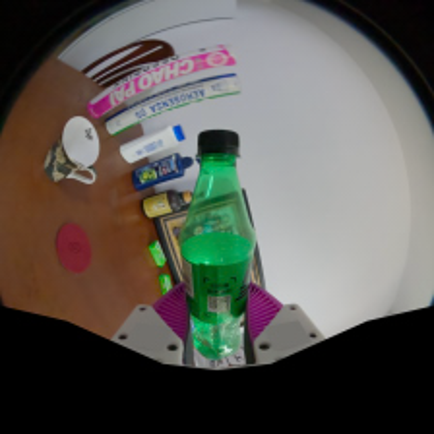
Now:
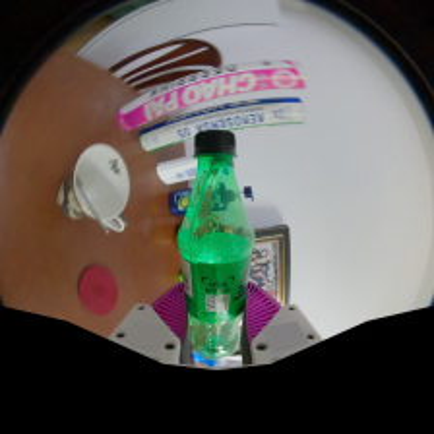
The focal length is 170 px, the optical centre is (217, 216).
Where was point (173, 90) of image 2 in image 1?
[131, 80]
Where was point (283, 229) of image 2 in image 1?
[240, 191]
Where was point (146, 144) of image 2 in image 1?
[110, 128]
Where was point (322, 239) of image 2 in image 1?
[281, 198]
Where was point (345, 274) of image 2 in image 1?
[313, 230]
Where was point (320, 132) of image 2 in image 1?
[266, 105]
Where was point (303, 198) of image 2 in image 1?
[255, 163]
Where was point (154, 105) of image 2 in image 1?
[116, 94]
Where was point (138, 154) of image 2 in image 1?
[104, 137]
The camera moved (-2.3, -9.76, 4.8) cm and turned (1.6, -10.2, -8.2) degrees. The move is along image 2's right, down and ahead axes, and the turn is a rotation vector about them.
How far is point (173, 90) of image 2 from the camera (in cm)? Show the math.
Match in image 1: (131, 80)
Lens distortion: too large to triangulate
Depth ≈ 23.8 cm
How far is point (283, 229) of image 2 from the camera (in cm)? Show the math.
Match in image 1: (240, 191)
Lens distortion: too large to triangulate
Depth ≈ 53.7 cm
